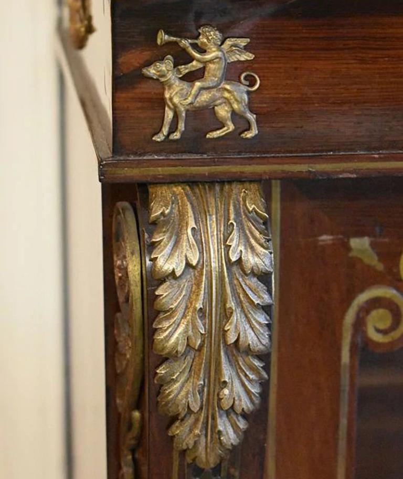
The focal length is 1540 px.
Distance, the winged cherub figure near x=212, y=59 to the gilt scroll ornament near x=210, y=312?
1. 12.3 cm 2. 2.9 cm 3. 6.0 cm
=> 1. 12.3 cm
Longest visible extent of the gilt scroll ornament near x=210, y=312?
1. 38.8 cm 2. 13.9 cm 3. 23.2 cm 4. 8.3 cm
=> 2. 13.9 cm
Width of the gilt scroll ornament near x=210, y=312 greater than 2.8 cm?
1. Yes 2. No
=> 1. Yes
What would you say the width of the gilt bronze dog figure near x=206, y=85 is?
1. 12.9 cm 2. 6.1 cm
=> 2. 6.1 cm
